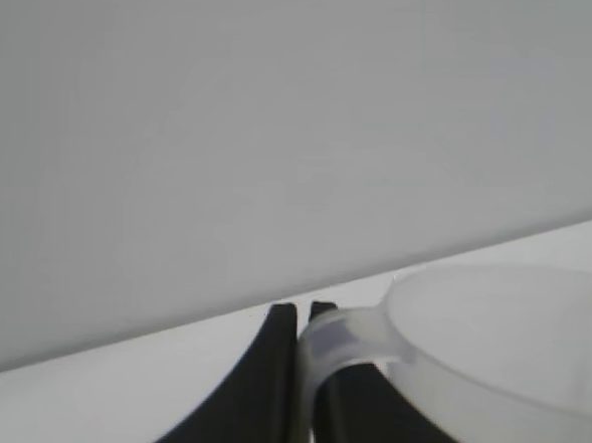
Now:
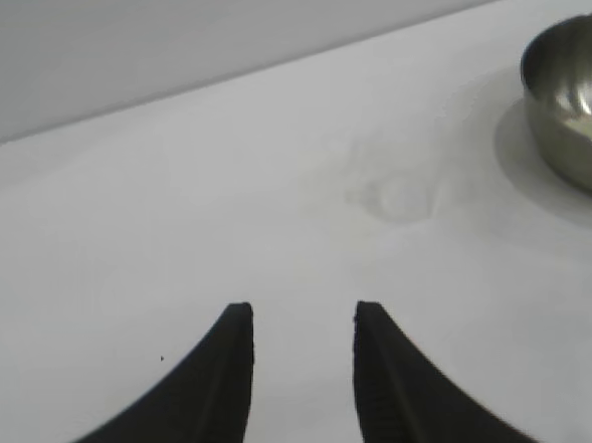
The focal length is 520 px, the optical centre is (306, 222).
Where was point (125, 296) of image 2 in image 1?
out of view
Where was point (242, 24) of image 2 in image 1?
[170, 278]
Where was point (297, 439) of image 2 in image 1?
out of view
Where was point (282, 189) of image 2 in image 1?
out of view
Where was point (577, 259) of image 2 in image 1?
out of view
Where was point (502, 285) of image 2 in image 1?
out of view
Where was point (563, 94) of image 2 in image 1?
out of view
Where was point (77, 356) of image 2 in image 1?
out of view
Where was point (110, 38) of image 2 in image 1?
out of view
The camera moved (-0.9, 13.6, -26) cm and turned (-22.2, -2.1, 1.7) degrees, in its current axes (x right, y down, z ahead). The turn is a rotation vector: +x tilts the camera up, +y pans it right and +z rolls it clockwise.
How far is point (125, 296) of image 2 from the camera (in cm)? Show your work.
Same point in image 1: out of view, so can't triangulate
Estimated depth ≈ 47.0 cm
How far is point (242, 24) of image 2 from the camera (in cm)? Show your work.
Same point in image 1: (170, 278)
Lens distortion: small
Corrected for the turn = (170, 278) rotated by (22.2, 2.1, -1.7) degrees = (185, 77)
Disparity in x = 185 − 242 = -57 px
Pixels from centre = 185 − 306 = -121 px
Depth = (focal length × move right − pixels from centre × move ahead) ÷ disparity = (520 × (-0.9) − (-121) × (-26)) ÷ (-57) = (-468 − 3146) ÷ (-57) = -3614 ÷ (-57) = 63.4 cm
